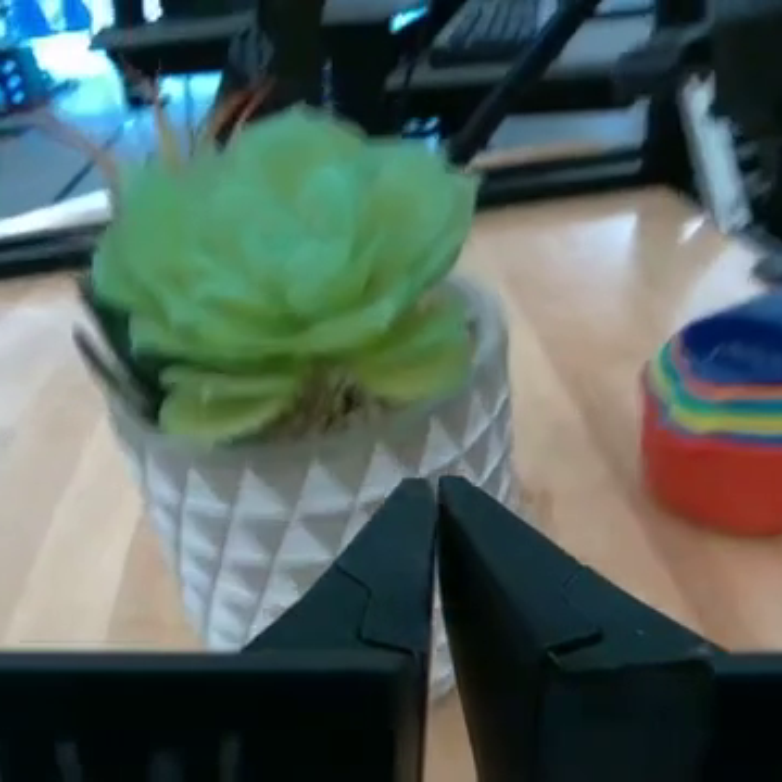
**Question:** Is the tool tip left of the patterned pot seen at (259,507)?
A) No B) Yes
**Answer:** A)

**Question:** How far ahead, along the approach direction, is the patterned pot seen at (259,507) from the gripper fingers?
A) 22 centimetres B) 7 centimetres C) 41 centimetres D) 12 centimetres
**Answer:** B)

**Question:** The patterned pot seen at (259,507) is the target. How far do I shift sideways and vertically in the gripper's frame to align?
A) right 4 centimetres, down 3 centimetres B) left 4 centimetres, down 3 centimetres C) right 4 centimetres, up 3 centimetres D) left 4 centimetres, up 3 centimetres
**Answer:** B)

